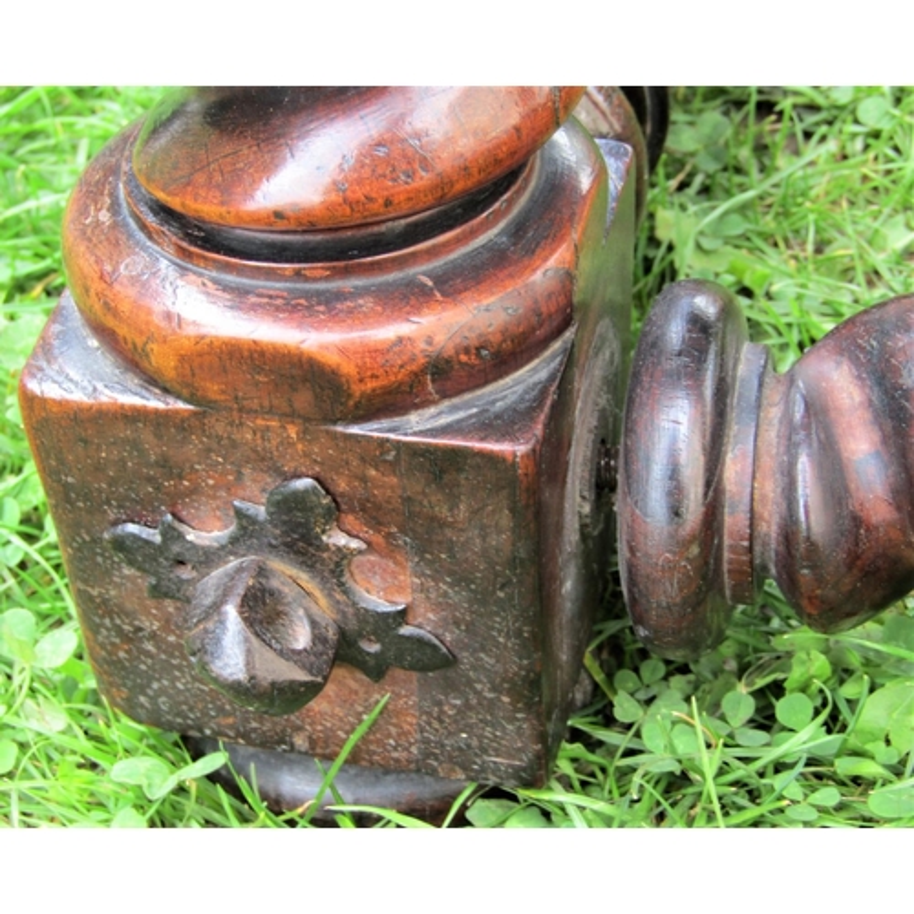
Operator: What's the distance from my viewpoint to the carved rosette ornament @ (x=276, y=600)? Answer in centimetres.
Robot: ~32.7 centimetres
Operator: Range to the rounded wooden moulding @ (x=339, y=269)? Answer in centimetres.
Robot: ~31.1 centimetres
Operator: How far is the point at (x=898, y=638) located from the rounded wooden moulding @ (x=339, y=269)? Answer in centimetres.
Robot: ~12.9 centimetres
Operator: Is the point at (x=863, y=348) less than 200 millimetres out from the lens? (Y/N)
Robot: N
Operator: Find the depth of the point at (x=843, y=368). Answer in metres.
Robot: ~0.329 metres
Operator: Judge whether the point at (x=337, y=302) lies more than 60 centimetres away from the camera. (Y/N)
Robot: N
